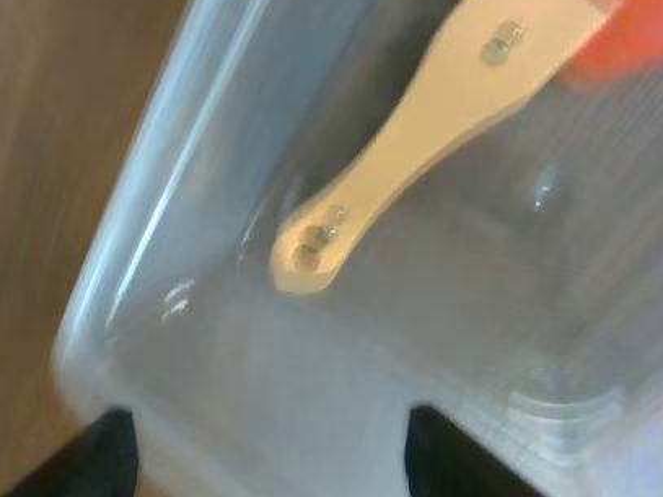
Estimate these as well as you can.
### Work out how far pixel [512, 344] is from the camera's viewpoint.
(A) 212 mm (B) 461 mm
A

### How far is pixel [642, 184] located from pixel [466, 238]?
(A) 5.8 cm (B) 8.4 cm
A

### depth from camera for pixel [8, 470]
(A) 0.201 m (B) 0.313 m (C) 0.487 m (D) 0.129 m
B

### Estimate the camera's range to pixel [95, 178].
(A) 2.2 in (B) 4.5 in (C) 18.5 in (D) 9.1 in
D

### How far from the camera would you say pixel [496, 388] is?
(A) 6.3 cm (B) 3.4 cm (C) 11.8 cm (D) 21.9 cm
D

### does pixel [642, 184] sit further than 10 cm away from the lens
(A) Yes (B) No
A

